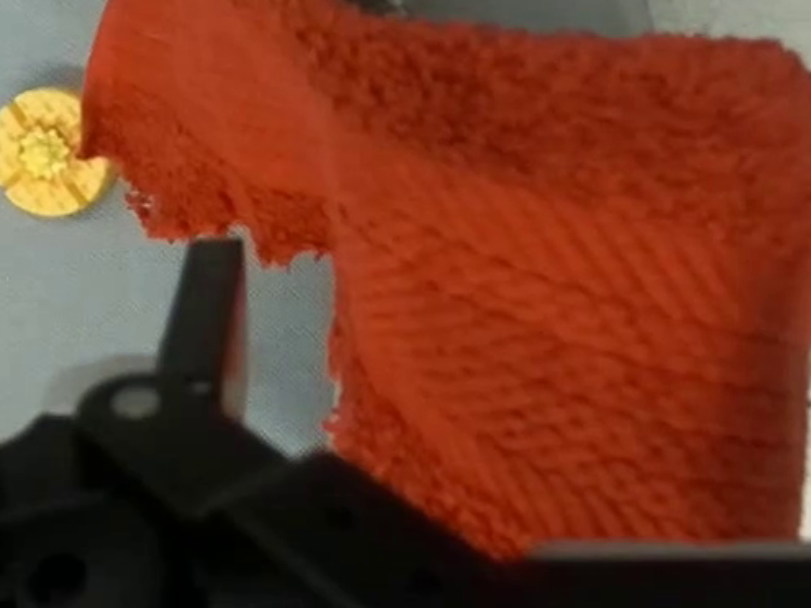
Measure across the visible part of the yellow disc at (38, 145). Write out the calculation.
True size ≈ 7.2 cm
Endpoints: (15, 97), (73, 215)
Apparent size = sqrt((73 - 15)^2 + (215 - 97)^2) = 131 px
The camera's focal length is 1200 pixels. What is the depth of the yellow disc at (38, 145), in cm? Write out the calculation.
Depth = focal length * true size / apparent size = 1200 * 7.2 / 131 = 66.0 cm
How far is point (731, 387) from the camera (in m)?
0.165
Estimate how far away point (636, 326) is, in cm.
16.6
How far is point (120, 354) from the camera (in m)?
0.693
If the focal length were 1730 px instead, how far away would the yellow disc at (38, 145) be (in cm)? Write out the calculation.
Depth = focal length * true size / apparent size = 1730 * 7.2 / 131 = 95.1 cm
